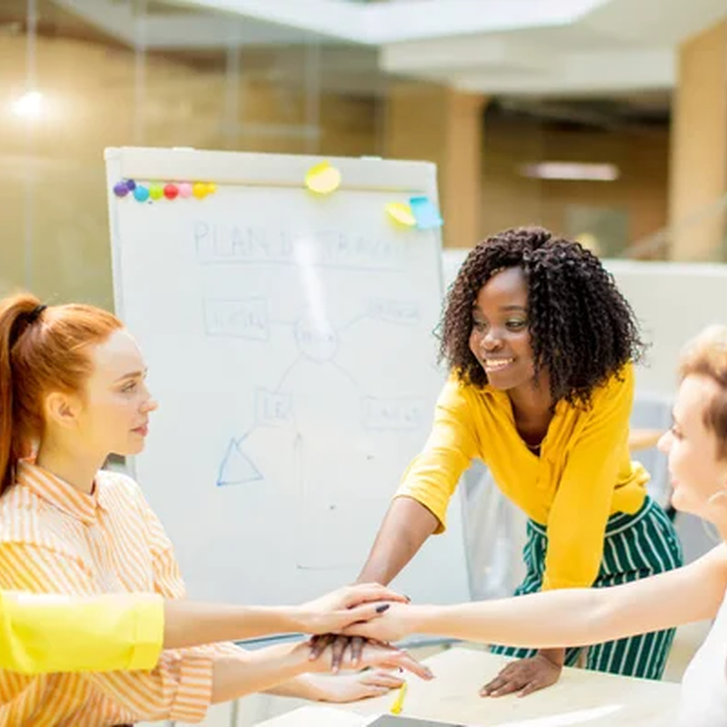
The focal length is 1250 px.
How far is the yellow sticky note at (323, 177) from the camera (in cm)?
267.6
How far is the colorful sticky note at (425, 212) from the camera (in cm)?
278.1
